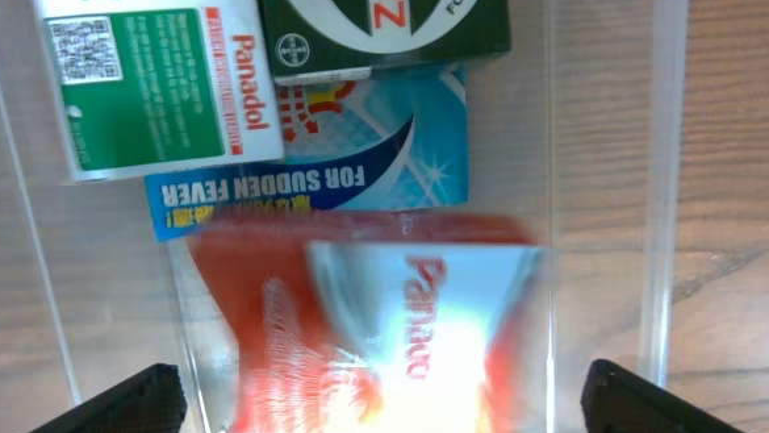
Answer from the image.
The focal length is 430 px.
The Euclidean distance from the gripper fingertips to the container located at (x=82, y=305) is 13.0 cm.
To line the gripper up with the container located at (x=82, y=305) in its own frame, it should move 11.1 cm to the left and 2.4 cm down.
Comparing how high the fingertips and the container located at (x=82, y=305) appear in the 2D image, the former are lower.
